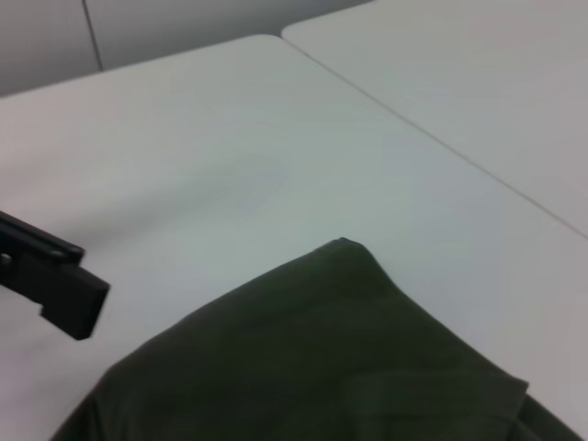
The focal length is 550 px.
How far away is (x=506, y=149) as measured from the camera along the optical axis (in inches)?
19.35

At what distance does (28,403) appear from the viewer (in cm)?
31.9

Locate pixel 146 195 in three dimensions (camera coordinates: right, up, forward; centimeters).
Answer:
(-12.7, 2.2, 46.4)

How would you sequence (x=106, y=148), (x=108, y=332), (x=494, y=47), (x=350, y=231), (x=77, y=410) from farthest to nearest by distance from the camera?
1. (x=494, y=47)
2. (x=106, y=148)
3. (x=350, y=231)
4. (x=108, y=332)
5. (x=77, y=410)

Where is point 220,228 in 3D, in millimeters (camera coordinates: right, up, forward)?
(-61, -5, 427)

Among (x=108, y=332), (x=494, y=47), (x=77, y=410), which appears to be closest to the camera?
(x=77, y=410)

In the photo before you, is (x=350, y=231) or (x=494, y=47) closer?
(x=350, y=231)

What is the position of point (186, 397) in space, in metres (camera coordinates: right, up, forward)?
(-0.062, -0.096, 0.305)

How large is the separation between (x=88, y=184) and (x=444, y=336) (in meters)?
0.319

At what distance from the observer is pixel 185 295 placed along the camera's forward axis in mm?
375

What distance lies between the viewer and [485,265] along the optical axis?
0.385 metres

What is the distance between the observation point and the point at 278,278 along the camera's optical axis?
36.4 cm

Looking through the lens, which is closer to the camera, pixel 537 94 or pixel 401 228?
pixel 401 228

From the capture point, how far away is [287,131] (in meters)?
0.531

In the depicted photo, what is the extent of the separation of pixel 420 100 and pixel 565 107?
0.136 meters

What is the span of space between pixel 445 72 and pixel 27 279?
48.5cm

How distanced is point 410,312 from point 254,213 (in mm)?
153

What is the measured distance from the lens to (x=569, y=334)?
1.112 ft

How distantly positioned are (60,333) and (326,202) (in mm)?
214

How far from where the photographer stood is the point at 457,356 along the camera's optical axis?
0.325 metres

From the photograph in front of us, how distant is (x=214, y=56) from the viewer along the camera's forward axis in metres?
0.663

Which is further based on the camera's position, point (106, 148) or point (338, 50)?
point (338, 50)

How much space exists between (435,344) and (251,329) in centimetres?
11.1
